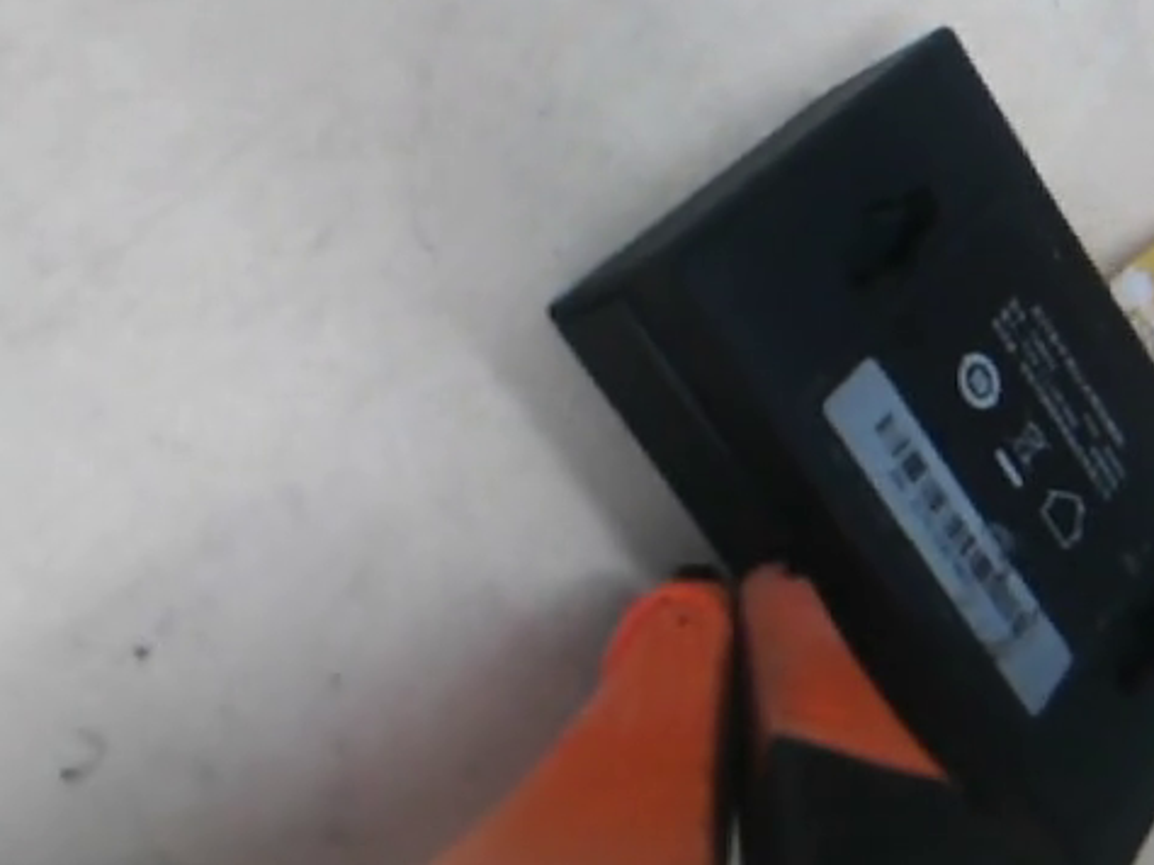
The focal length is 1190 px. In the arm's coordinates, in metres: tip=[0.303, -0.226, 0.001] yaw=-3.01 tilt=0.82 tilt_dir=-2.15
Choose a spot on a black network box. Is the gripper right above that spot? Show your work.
Black network box: at (931, 416)
Where the gripper would land: (747, 653)
Error right in the picture ≈ 0.008 m
Error up in the picture ≈ 0.022 m
Picture right, in the arm's axes = (cos(yaw), sin(yaw)) = (cos(-3.01), sin(-3.01)) = (-0.991, -0.131)
Picture up, in the arm's axes = (-sin(yaw), cos(yaw)) = (0.131, -0.991)
Move = error right × picture right + error up × picture up = 0.008 × (-0.991, -0.131) + 0.022 × (0.131, -0.991) = (-0.005, -0.023) m
Goal = tip + move = (0.303, -0.226) + (-0.005, -0.023) = (0.298, -0.249) m
Distance to move = √((-0.005)² + (-0.023)²) = 0.024 m
Lined up (within 0.02 m)? 0.024 ≥ 0.02, so no
